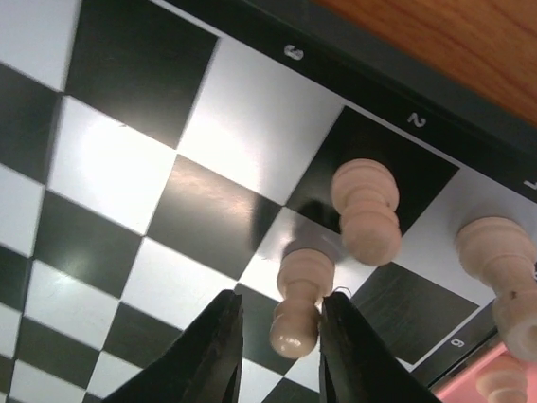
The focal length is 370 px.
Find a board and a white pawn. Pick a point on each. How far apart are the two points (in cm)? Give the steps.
Board: at (165, 132), depth ≈ 9.5 cm
White pawn: at (363, 185), depth ≈ 8.4 cm
Offset across the image ≈ 5.0 cm
Depth offset = 9.5 - 8.4 = 1.1 cm
Distance = √(offset across the image² + depth offset²) = √(5.0² + 1.1²) = 5.1 cm
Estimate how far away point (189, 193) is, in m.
0.103
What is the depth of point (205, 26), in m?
0.082
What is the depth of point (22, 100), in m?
0.098
